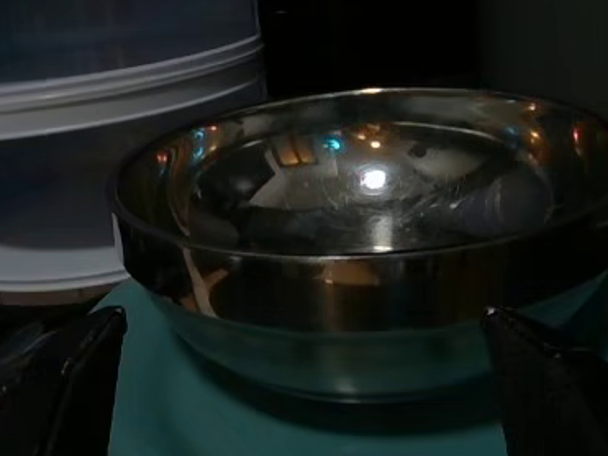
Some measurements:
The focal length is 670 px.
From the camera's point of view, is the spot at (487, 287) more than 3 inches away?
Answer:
Yes.
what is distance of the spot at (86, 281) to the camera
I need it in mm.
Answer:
345
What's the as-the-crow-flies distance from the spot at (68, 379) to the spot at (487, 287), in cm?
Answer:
10.5
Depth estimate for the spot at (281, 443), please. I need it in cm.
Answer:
18.4
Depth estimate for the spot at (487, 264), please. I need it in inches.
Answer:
6.1
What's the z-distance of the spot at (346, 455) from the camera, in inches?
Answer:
7.0
